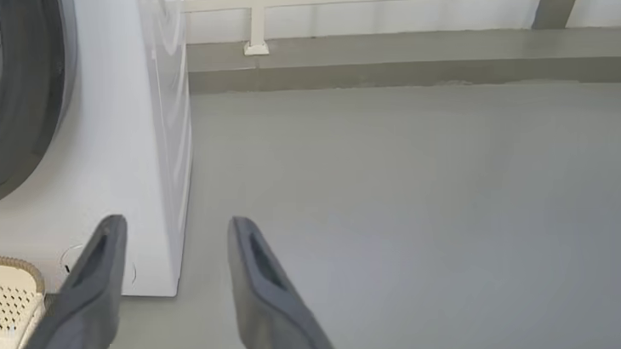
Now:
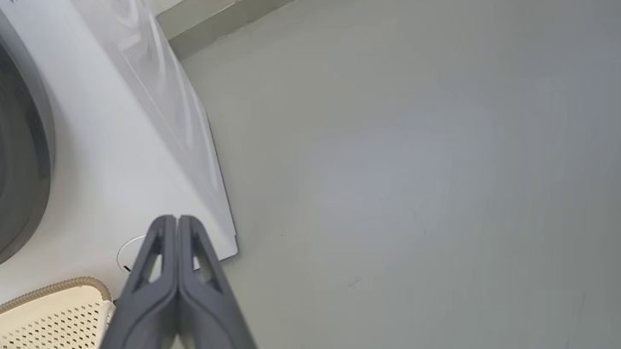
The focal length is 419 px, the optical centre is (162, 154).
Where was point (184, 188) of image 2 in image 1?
[157, 214]
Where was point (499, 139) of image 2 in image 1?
[438, 289]
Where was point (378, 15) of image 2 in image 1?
[373, 136]
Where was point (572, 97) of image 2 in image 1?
[510, 278]
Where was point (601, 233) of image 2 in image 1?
out of view
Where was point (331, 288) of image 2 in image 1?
out of view
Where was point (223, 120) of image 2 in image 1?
[203, 167]
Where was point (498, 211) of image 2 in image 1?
out of view
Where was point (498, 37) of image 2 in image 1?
[466, 199]
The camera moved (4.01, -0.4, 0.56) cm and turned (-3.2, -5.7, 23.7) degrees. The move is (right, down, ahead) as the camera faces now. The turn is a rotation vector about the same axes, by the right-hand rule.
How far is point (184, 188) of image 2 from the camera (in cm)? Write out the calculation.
Match in image 1: (157, 214)
Lens distortion: small
Corrected for the turn = (157, 214) rotated by (3.2, 5.7, -23.7) degrees = (217, 180)
Parallax in x = 217 - 184 = 33 px
Pixels from centre = 217 - 162 = 55 px
Depth = (focal length × move right - pixels from centre × move ahead) / parallax = (419 × 4.01 - 55 × 0.56) / 33 = (1680.19 - 30.8) / 33 = 1649.39 / 33 = 50.0 cm
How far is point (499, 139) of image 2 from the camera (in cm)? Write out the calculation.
Match in image 1: (438, 289)
Lens distortion: too large to triangulate
Estimated depth ≈ 53.1 cm
